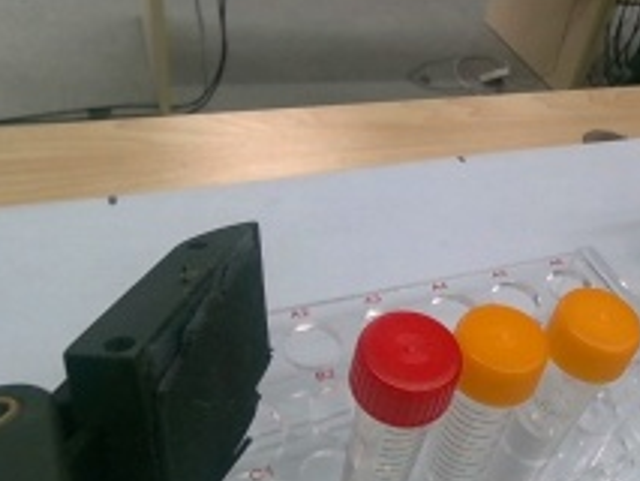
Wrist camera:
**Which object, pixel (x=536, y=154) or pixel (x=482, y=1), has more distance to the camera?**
pixel (x=482, y=1)

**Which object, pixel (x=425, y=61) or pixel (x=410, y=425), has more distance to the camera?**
pixel (x=425, y=61)

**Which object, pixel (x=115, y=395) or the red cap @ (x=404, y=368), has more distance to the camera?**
the red cap @ (x=404, y=368)

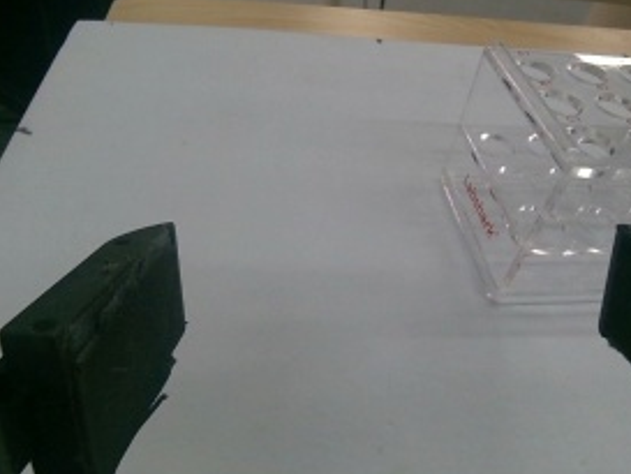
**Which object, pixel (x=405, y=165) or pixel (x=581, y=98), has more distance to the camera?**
pixel (x=405, y=165)

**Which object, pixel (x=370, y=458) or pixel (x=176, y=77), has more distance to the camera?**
pixel (x=176, y=77)

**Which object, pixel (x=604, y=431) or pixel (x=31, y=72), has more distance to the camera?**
pixel (x=31, y=72)

